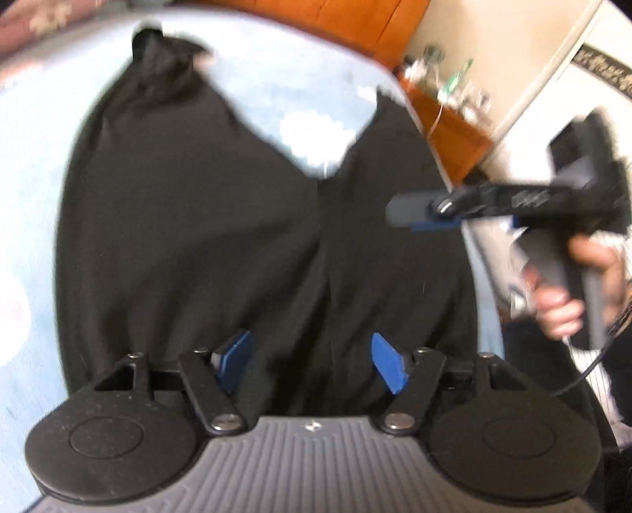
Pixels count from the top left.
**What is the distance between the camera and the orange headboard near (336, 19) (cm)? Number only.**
81.4

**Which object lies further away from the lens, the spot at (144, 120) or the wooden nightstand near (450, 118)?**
wooden nightstand near (450, 118)

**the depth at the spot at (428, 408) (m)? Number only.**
0.063

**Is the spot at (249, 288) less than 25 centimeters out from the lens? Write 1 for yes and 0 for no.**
1

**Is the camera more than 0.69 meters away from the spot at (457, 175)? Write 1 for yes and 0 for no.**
1

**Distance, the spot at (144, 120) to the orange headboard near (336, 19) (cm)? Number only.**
98.6

